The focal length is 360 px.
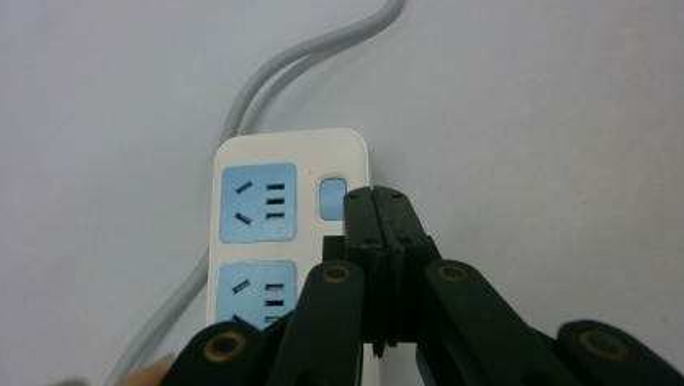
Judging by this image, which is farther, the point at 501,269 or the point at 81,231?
the point at 81,231

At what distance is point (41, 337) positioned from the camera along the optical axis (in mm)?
187

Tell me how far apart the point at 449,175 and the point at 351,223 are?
0.10m

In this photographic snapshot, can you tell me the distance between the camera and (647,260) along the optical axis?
158 millimetres

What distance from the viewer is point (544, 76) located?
0.18 m

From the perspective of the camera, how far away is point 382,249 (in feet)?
0.27

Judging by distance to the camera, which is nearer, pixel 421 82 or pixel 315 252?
pixel 315 252

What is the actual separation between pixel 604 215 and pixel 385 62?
13.3cm

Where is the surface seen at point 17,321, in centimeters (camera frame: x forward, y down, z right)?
(19.1, 6.9, -17.5)

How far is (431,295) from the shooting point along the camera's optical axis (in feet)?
0.22

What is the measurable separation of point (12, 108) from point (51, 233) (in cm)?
9.1

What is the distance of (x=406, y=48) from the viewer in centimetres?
19.7

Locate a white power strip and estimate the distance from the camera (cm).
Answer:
(292, 208), 15.3 cm

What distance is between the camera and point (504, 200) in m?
0.17

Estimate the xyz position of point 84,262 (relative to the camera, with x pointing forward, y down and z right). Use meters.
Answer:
(0.194, 0.038, -0.141)

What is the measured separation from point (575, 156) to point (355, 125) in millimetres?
110

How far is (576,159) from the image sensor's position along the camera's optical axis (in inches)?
6.76
